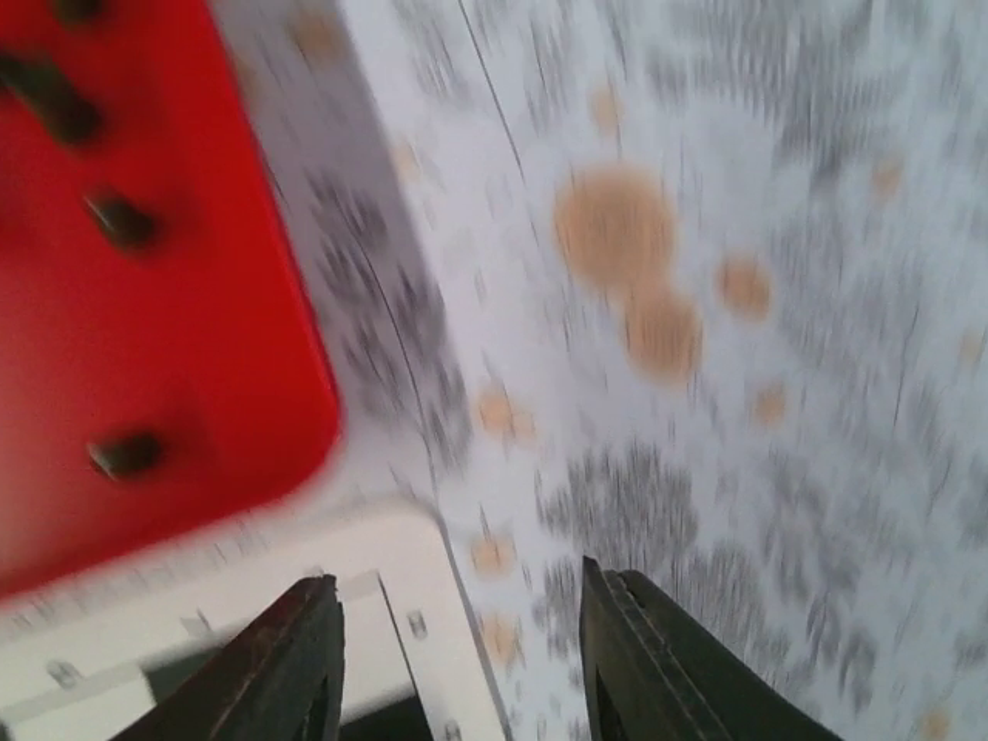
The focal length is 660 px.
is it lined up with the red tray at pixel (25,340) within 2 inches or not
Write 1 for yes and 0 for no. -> 0
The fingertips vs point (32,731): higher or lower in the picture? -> higher
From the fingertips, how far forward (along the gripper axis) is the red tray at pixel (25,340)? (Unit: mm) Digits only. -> 101
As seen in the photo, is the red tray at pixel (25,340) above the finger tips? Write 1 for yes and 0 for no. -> 1
